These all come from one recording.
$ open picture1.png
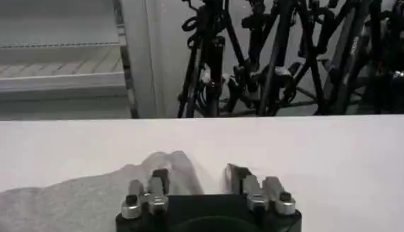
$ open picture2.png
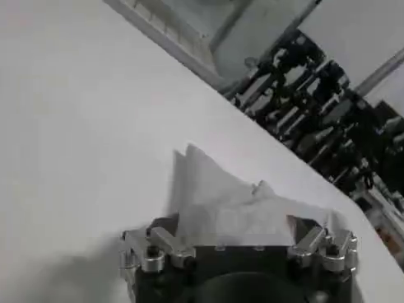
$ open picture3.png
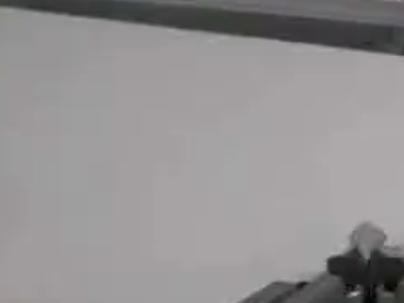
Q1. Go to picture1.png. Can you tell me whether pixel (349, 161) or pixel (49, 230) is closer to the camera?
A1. pixel (49, 230)

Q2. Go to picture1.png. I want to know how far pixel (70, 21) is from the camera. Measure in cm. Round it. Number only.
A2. 94

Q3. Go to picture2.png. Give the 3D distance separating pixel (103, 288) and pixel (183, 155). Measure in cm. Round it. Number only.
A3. 19

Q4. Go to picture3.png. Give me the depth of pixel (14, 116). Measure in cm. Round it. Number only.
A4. 33

